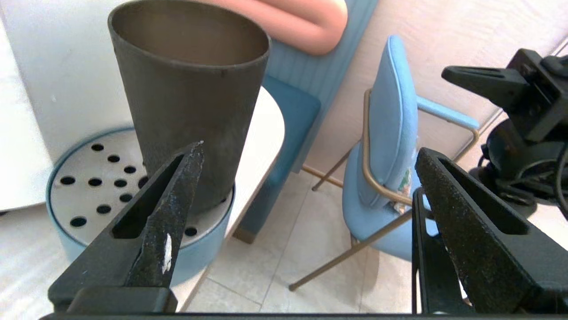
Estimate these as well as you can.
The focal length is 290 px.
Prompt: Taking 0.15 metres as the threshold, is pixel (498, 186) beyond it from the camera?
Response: yes

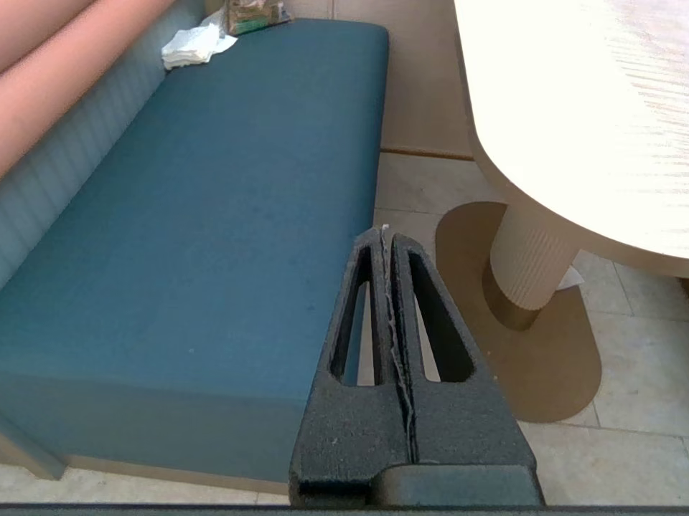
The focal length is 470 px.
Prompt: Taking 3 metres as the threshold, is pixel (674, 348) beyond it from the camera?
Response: no

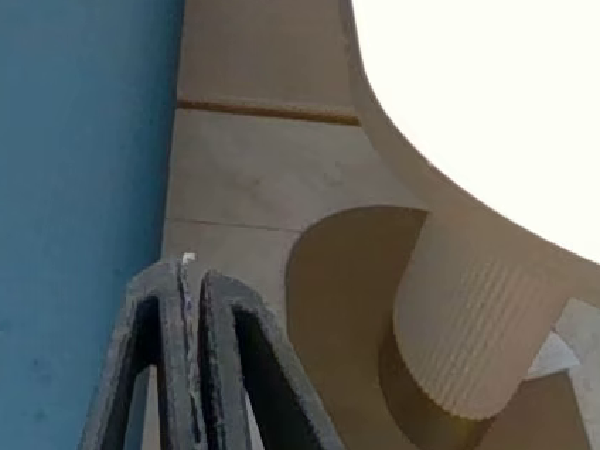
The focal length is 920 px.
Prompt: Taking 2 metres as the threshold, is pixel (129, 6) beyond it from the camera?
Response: no

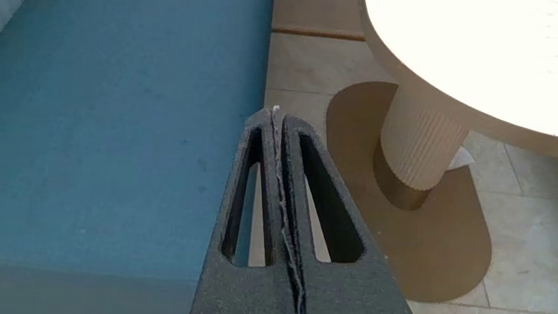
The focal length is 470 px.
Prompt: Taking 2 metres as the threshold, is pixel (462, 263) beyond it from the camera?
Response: no

